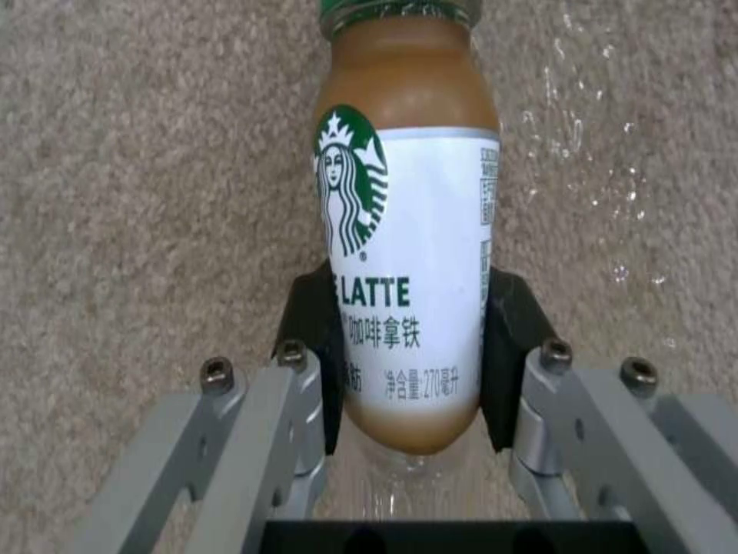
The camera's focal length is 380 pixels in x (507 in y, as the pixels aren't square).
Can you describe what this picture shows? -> A robotic gripper with grey arms and black pads holds a Starbucks latte bottle with a green cap and a white label over a speckled beige-brown surface.
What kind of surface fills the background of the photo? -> A speckled beige-brown, carpet-like surface
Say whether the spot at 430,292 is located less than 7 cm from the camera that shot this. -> Nope
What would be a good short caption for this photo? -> A gripper holds a bottled Starbucks latte.
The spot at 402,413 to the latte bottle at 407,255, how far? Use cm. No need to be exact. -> Approximately 3 cm
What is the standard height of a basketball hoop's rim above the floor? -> 10 feet (about 3.05 metres)
